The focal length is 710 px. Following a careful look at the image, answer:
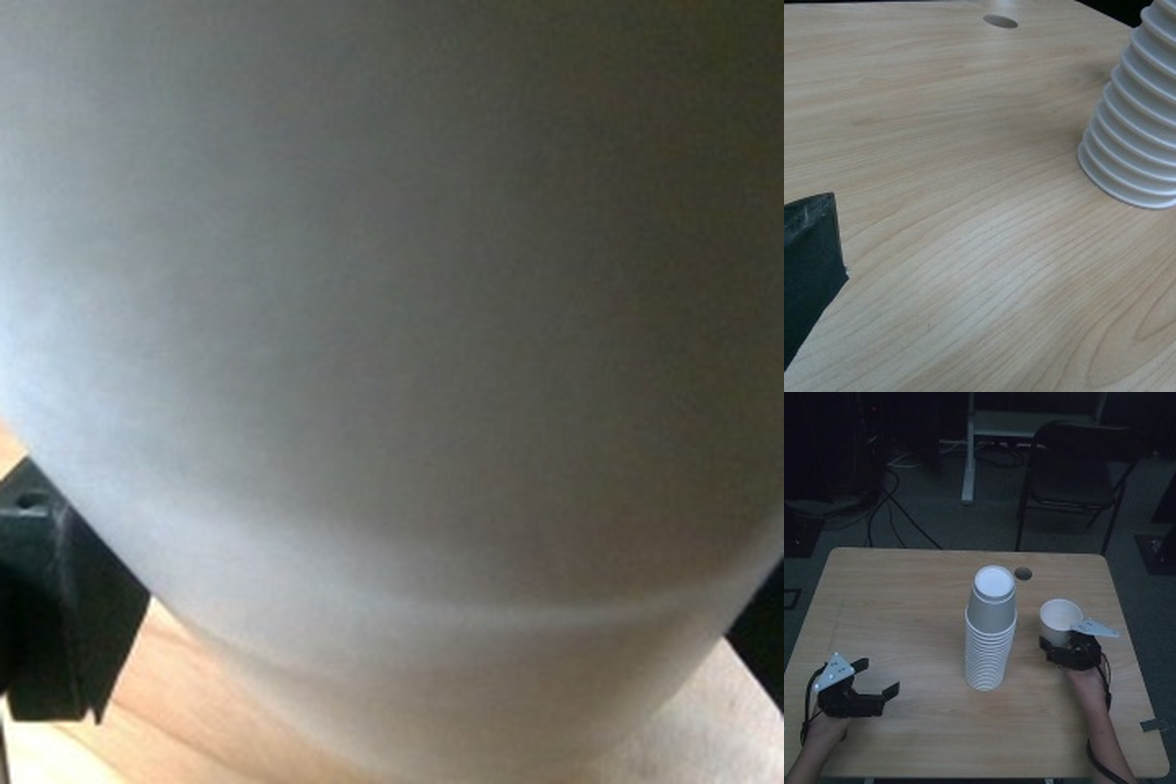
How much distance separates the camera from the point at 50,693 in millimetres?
73

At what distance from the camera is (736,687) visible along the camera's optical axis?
0.122m

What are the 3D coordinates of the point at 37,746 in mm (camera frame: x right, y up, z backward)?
(-59, -59, -114)

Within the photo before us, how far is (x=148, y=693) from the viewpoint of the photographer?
4.97 inches

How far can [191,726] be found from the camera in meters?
0.123

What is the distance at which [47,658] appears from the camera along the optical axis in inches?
2.84

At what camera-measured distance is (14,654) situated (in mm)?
71

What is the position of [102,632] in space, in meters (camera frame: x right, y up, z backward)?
(-0.033, -0.027, -0.078)

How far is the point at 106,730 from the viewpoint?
123mm

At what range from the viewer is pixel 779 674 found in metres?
0.084

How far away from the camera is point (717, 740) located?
0.117 meters
